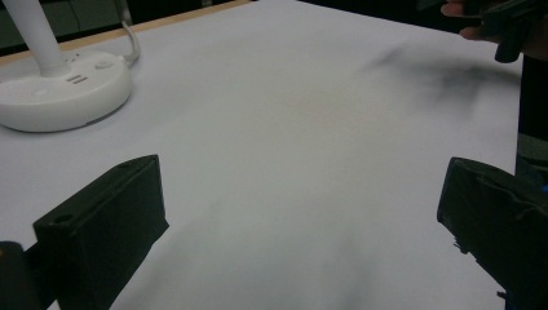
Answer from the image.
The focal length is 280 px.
Q: Give the depth of the surface at x=38, y=16 relative to the camera. Give it in inches.
A: 8.8
Q: Give the depth of the surface at x=517, y=27 relative to the camera. Give it in inches.
A: 10.3
Q: Give the depth of the surface at x=275, y=40 relative to the camera. Give it in inches.
A: 17.0
Q: Give the depth of the surface at x=182, y=52 relative to the camera. Give it in inches.
A: 15.1
Q: Give the depth of the surface at x=376, y=123 relative to the camera. Give it in inches.
A: 10.6
Q: Give the depth of the surface at x=231, y=208 relative to the camera. Give it in inches.
A: 7.3
Q: How much distance separates the camera from the surface at x=101, y=203? Give it in inches.
A: 2.5
